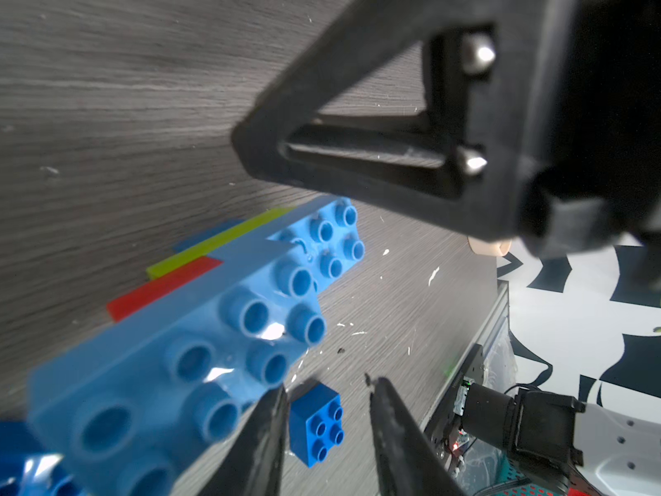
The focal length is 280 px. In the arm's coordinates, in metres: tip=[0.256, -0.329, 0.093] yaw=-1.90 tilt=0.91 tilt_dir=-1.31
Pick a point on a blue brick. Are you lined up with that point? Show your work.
Blue brick: pixel (315, 410)
Going straight down, the gripper lands at: (221, 339)
Error right in the picture ~ 0.055 m
Error up in the picture ~ -0.054 m
Picture right, in the arm's axes = (cos(yaw), sin(yaw)) = (cos(-1.90), sin(-1.90)) = (-0.323, -0.946)
Picture up, in the arm's axes = (-sin(yaw), cos(yaw)) = (0.946, -0.323)
Move = error right * picture right + error up * picture up = 0.055 * (-0.323, -0.946) + (-0.054) * (0.946, -0.323) = (-0.069, -0.035) m
Target = tip + move = (0.256, -0.329) + (-0.069, -0.035) = (0.187, -0.364) m
Length of the move = sqrt((-0.069)**2 + (-0.035)**2) = 0.077 m
Lined up (within 0.02 m)? 0.077 >= 0.02, so no
